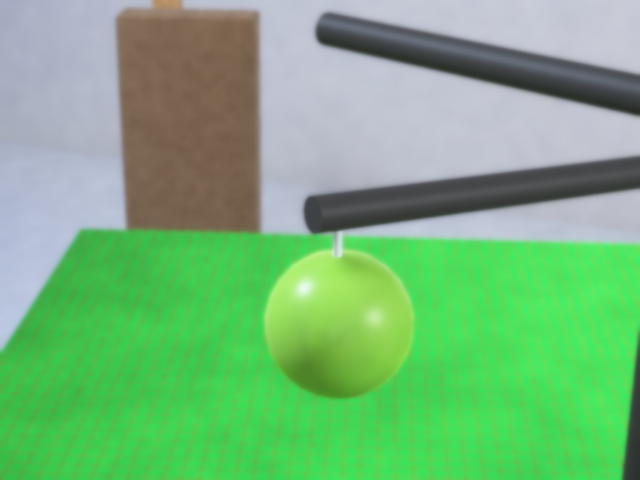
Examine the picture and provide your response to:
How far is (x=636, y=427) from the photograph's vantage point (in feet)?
1.428

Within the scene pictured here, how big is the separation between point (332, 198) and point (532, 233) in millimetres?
3193

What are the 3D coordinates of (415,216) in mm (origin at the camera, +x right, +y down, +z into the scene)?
(27, -7, 352)

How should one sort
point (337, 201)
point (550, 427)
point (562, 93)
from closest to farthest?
point (337, 201), point (562, 93), point (550, 427)

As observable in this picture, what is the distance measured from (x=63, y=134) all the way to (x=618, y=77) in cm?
384.4

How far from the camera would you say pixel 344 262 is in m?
0.346

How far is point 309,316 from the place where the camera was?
0.338m

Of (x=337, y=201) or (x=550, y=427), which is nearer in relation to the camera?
(x=337, y=201)

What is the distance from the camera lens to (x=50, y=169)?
13.004 ft

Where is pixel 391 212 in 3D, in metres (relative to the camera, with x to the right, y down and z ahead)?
(0.020, -0.008, 0.347)

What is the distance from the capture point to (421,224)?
11.599 ft

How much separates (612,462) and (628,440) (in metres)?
0.235

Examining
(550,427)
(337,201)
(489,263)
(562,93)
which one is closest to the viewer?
(337,201)

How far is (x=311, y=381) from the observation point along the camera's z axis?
34.5cm

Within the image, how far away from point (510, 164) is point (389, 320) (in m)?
3.271

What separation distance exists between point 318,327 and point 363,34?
6.70 inches

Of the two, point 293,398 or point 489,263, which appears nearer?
point 293,398

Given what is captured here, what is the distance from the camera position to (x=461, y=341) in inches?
31.47

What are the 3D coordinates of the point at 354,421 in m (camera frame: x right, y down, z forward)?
(0.019, 0.102, 0.703)

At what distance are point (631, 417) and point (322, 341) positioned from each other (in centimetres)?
15.1

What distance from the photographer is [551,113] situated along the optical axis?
11.365 ft

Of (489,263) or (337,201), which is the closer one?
(337,201)

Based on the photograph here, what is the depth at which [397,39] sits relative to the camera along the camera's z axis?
462 mm
